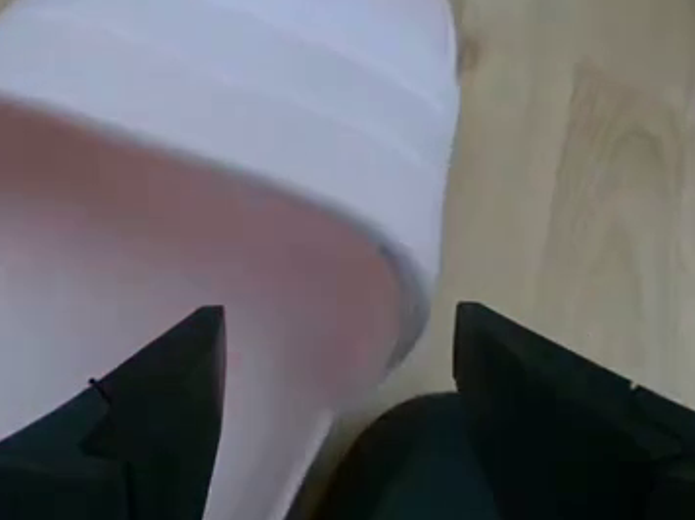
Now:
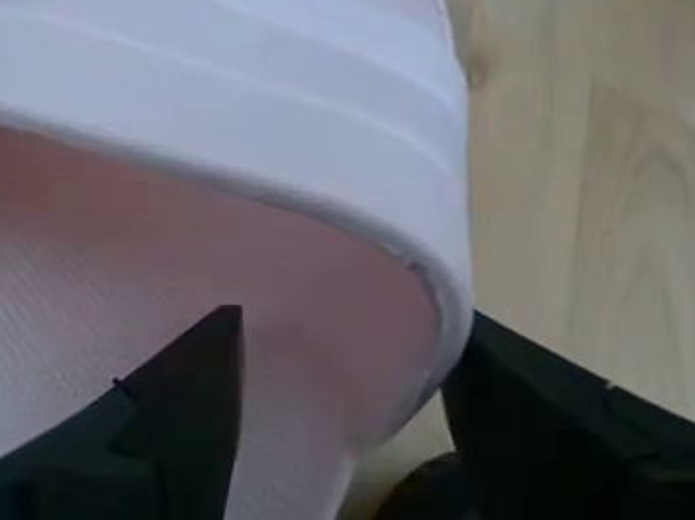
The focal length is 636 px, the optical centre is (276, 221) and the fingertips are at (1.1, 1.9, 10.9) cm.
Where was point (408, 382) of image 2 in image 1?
[378, 350]
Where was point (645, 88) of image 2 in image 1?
[630, 68]
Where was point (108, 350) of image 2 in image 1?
[119, 317]
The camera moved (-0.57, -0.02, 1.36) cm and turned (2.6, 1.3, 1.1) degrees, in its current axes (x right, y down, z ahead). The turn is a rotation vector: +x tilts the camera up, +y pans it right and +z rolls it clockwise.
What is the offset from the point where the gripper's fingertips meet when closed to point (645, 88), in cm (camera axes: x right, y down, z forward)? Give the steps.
In image 1: (630, 68)
Lens distortion: small
With the camera's turn undone = (630, 68) rotated by (-2.6, -1.3, -1.1) degrees = (605, 93)
Parallax in x = 605 − 645 = -40 px
Pixels from centre = 605 − 276 = 329 px
Depth = (focal length × move right − pixels from centre × move ahead) / parallax = (636 × (-0.57) − 329 × 1.36) / (-40) = (-362.52 − 447.44) / (-40) = -809.96 / (-40) = 20.2 cm
Right of the camera = (x − centre x) × depth / focal length = (645 − 276) × 20.2 / 636 = 11.7 cm
Down from the camera = (y − centre y) × depth / focal length = (88 − 221) × 20.2 / 636 = -4.2 cm
From the fingertips = (right, down, depth) − fingertips = (11.7, -4.2, 20.2) − (1.1, 1.9, 10.9) = (10.6, -6.1, 9.3) cm
Between the fingers? no
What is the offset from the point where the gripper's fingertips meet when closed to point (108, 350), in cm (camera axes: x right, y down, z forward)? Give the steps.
In image 1: (119, 317)
Lens distortion: small
With the camera's turn undone = (119, 317) rotated by (-2.6, -1.3, -1.1) degrees = (104, 351)
Parallax in x = 104 − 108 = -4 px, too small to triangulate
Estimated depth ≈ 11.0 cm
Right of the camera = (x − centre x) × depth / focal length = (108 − 276) × 11.0 / 636 = -2.9 cm
Down from the camera = (y − centre y) × depth / focal length = (350 − 221) × 11.0 / 636 = 2.2 cm
From the fingertips = (right, down, depth) − fingertips = (-2.9, 2.2, 11.0) − (1.1, 1.9, 10.9) = (-4.0, 0.3, 0.1) cm
Between the fingers? maybe
